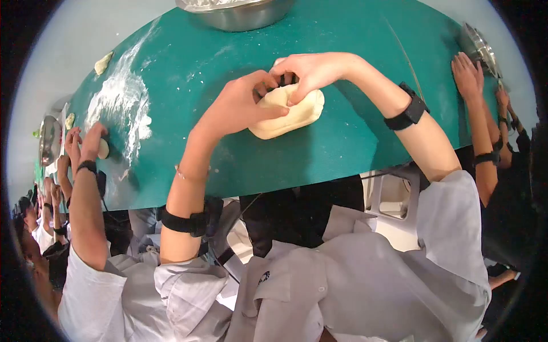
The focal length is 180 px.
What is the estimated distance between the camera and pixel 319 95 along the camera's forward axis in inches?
10.07

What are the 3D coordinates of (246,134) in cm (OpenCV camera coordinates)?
(-5.2, -5.8, 30.4)

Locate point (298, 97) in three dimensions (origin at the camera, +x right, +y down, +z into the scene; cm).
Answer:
(3.3, -10.0, 24.0)

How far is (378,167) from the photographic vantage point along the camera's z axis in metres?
0.31

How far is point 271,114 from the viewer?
245mm

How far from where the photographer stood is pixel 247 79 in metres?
0.23

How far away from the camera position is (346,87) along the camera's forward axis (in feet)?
0.99

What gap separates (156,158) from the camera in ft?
1.04

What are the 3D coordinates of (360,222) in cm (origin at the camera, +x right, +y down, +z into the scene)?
(21.1, 13.9, 38.5)

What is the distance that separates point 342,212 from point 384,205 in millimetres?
723

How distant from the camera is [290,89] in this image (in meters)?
0.26

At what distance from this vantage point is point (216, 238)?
25.02 inches

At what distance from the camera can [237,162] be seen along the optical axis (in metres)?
0.30

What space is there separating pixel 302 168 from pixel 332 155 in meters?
0.06

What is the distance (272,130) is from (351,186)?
328 mm
